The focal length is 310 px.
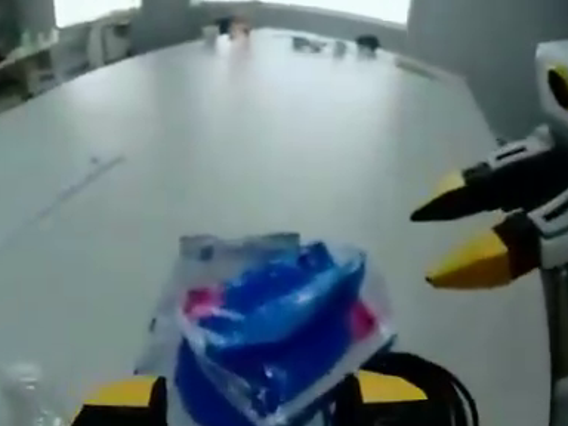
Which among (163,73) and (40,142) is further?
(163,73)

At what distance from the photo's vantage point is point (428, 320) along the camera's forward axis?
9.49 inches

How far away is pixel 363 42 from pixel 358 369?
4.896 ft

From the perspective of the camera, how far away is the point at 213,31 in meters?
1.12

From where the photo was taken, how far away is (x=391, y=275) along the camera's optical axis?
27.6cm

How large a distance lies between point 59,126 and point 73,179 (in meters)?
0.24

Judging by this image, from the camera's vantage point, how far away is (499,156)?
184 mm

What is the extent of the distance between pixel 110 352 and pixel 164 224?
0.469 feet

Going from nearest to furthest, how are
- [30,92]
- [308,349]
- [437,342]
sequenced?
[308,349] < [437,342] < [30,92]

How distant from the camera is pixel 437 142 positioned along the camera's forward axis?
542 millimetres

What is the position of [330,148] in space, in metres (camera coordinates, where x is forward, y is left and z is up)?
(0.453, -0.069, 0.094)

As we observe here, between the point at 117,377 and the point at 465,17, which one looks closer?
the point at 117,377

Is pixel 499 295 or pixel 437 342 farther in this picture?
pixel 499 295

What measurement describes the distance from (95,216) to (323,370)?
0.27m

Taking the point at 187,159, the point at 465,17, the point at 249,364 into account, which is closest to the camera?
the point at 249,364

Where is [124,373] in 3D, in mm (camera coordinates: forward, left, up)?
(176, 109, -110)

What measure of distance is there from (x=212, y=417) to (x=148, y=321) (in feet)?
0.30

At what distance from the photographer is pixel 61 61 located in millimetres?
1941

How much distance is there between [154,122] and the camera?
1.591ft

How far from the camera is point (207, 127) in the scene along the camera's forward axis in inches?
18.60

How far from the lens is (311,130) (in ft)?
1.63

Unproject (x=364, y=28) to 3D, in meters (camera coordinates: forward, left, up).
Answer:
(1.878, -0.592, 1.288)

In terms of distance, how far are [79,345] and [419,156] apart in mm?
518
